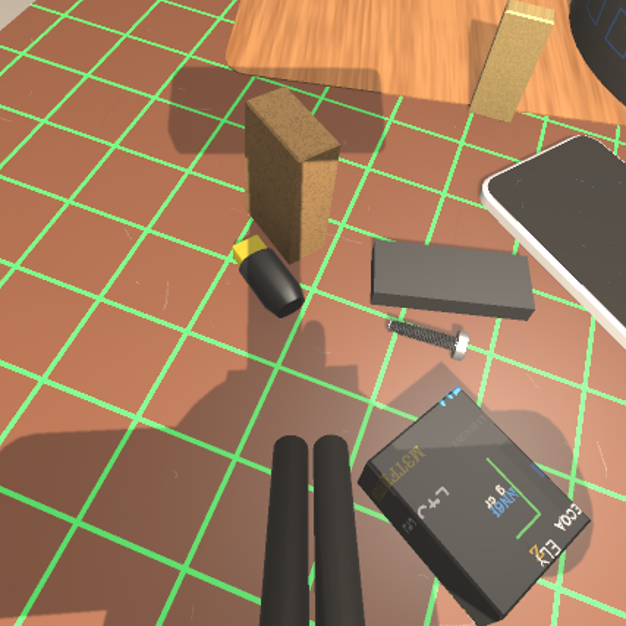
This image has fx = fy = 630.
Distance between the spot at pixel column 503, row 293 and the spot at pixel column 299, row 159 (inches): 4.0 inches
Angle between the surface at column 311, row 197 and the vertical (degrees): 0 deg
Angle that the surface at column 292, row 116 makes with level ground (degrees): 0 deg
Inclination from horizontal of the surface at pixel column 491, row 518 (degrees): 0 deg
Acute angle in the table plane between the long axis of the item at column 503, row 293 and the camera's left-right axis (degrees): 4 deg
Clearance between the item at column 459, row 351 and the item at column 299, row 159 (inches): 1.8 inches
